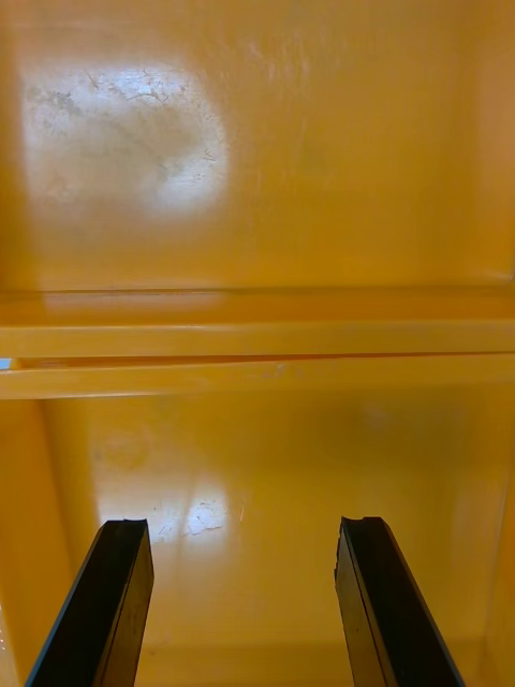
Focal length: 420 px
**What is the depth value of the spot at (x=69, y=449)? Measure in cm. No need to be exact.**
27

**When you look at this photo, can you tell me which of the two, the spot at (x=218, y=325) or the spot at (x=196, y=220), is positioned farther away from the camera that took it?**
spot at (x=196, y=220)

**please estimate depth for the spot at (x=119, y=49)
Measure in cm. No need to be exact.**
21

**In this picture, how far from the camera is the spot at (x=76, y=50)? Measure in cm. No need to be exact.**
21

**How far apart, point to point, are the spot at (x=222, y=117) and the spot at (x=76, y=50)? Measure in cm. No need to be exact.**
8

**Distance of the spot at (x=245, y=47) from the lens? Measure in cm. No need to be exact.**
21

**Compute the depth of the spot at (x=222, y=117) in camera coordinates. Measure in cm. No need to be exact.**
22

